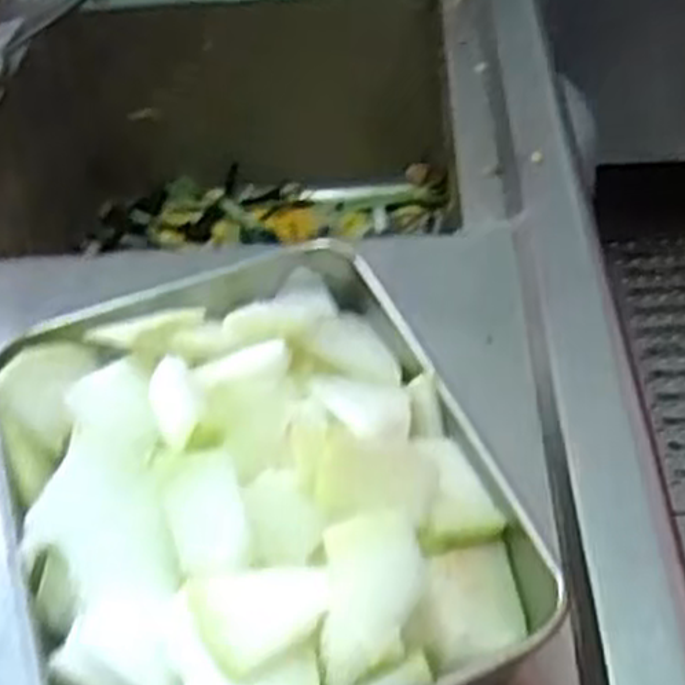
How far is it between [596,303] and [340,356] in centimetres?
18.0

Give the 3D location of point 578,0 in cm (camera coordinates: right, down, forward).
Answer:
(32.6, -47.1, 143.7)

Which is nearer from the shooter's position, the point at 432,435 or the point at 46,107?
the point at 432,435

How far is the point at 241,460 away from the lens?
458mm

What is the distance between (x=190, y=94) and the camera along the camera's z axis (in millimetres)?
988

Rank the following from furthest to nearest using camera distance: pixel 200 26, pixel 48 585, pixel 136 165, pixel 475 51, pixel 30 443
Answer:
pixel 136 165, pixel 200 26, pixel 475 51, pixel 30 443, pixel 48 585

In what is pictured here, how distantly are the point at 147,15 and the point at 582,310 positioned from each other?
48.8cm

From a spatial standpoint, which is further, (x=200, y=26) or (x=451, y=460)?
(x=200, y=26)

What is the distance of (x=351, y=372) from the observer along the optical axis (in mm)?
514

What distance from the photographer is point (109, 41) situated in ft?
3.014

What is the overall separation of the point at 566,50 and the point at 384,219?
0.622 metres

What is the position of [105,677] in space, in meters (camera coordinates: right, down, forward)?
(-0.087, 0.121, 0.418)

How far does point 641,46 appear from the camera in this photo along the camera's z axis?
1508mm

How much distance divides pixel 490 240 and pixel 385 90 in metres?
0.396

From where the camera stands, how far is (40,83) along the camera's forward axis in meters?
0.944

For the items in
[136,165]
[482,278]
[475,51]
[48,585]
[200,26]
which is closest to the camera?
[48,585]

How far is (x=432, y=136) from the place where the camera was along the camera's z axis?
105.8 cm

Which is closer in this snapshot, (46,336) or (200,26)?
(46,336)

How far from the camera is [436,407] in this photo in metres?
0.500

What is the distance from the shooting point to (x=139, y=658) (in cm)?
41.4

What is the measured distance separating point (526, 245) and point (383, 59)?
382 mm

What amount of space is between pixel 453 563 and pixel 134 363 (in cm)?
18.2

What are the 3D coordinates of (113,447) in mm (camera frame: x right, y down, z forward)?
(-96, 43, 465)
